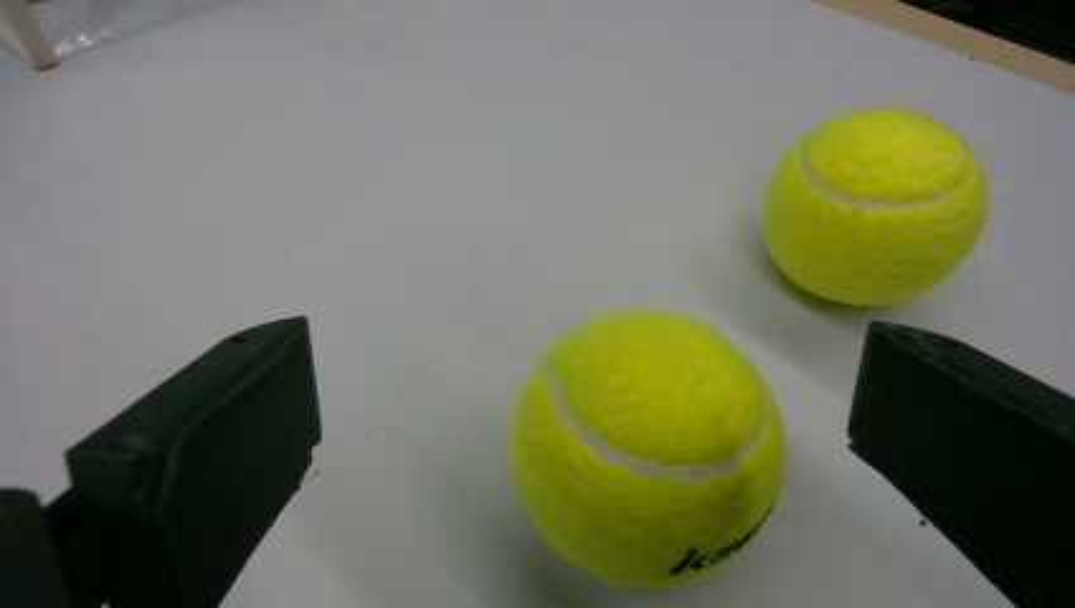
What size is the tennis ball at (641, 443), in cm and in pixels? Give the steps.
Physical size: about 6.0 cm
Opposite edges: (548, 350), (744, 546)
Size in the image = sqrt((744 - 548)^2 + (546 - 350)^2) = 277 px
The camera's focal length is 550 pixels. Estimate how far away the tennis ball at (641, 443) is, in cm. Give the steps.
Distance from the camera = focal length * physical size / size in the image = 550 * 6.0 / 277 = 11.9 cm
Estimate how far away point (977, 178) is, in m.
0.164
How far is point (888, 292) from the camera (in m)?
0.174
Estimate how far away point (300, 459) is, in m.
0.080
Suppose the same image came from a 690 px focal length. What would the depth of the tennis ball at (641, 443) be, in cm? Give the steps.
Distance from the camera = focal length * physical size / size in the image = 690 * 6.0 / 277 = 14.9 cm
